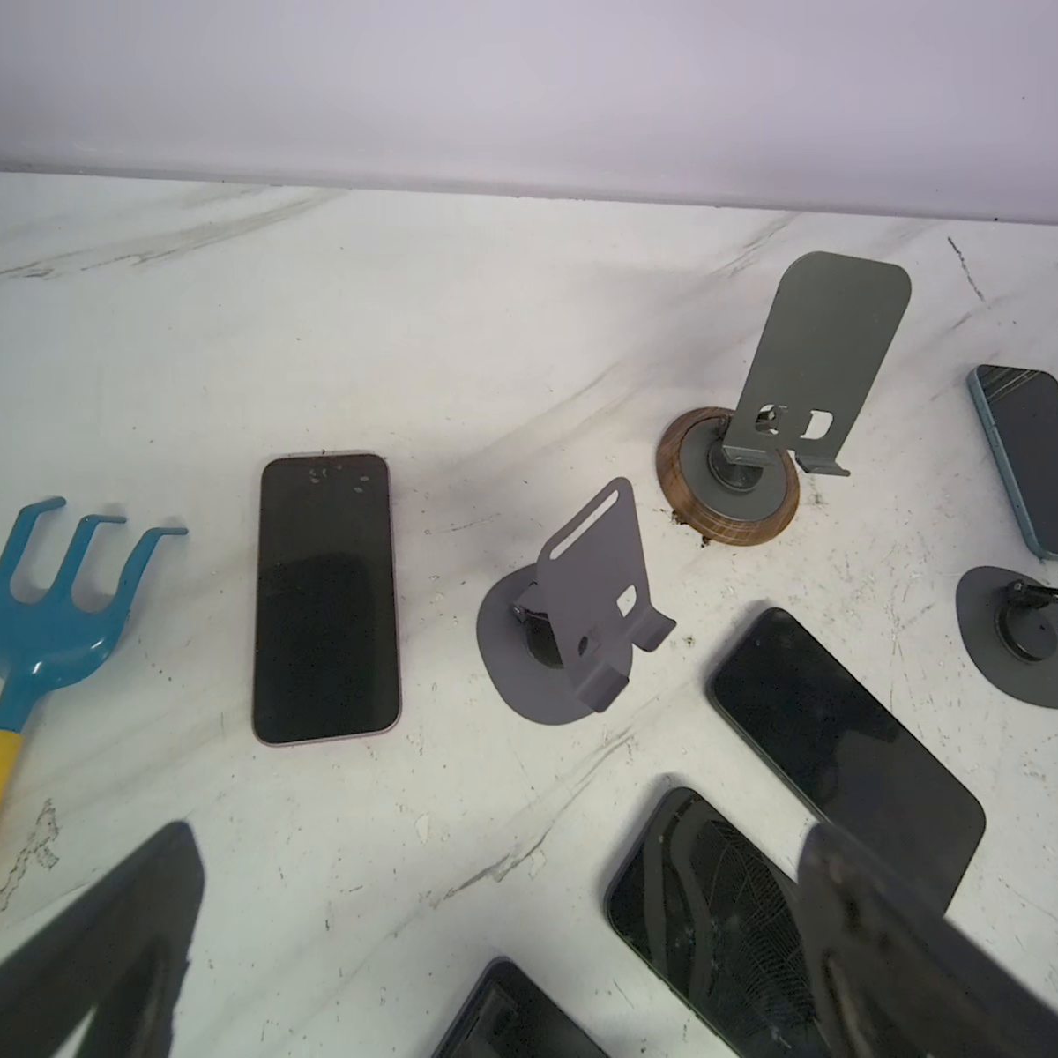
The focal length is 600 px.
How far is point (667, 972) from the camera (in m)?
0.263
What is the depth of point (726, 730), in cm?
31.9
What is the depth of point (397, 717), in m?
0.295
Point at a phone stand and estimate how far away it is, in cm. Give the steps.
Pixel: (1003, 642)
Edge pixels: (1013, 572), (1031, 703)
Apparent size = √((1031 − 1013)² + (703 − 572)²) = 132 px
True size ≈ 7.6 cm
Depth = focal length × true size / apparent size = 600 × 7.6 / 132 = 34.5 cm
